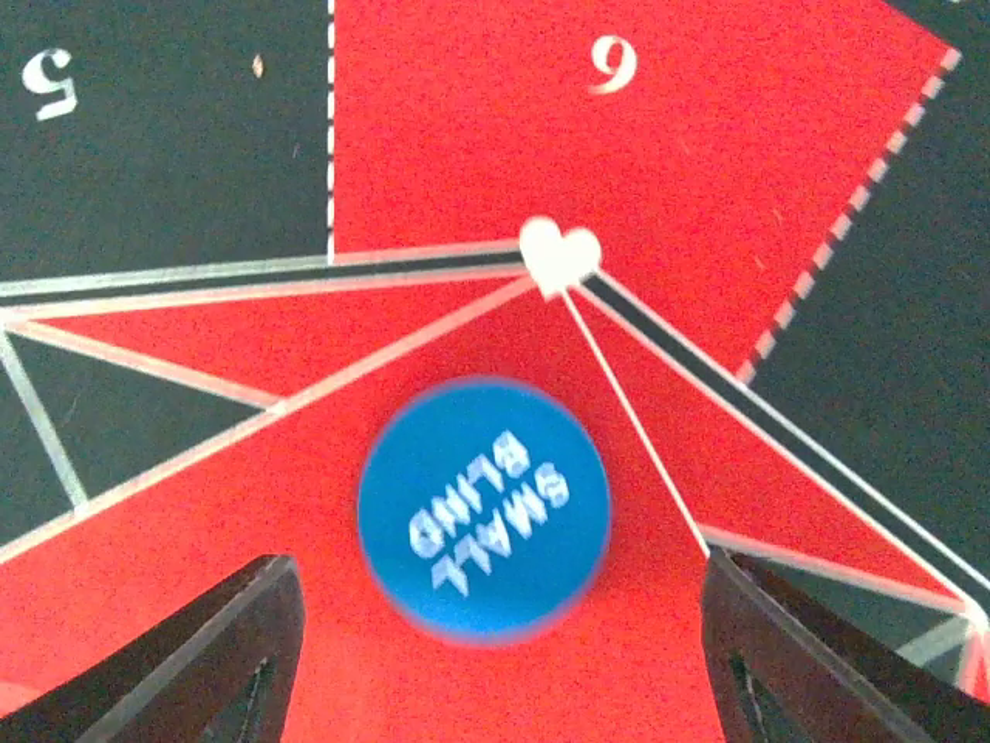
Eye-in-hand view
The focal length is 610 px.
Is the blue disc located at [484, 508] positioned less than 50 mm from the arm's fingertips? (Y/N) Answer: Y
